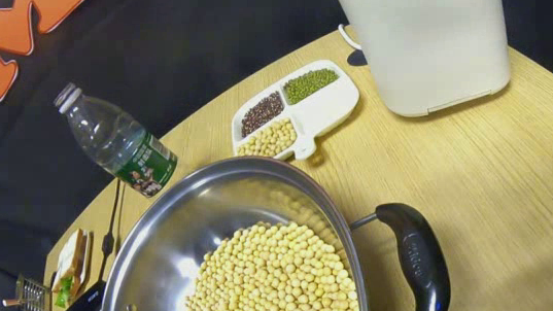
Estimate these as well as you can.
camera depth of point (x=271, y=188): 25.1 centimeters
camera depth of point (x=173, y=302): 28.5 centimeters
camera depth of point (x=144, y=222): 30.1 centimeters
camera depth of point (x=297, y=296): 20.9 centimeters
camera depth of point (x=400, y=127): 27.5 centimeters
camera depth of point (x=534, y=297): 12.1 centimeters
